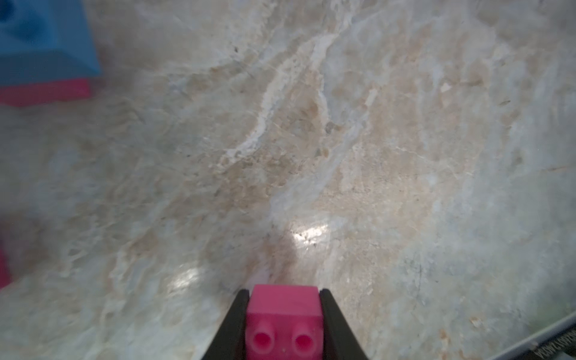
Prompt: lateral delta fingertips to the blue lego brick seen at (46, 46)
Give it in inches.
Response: left by 2.7in

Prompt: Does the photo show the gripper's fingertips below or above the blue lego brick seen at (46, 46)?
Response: below

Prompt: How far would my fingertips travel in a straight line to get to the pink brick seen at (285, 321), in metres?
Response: about 0.018m

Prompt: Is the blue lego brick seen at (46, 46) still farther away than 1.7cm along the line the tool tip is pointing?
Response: nope

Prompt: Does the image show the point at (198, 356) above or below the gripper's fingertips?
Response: below

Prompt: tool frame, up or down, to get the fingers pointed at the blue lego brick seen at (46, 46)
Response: up

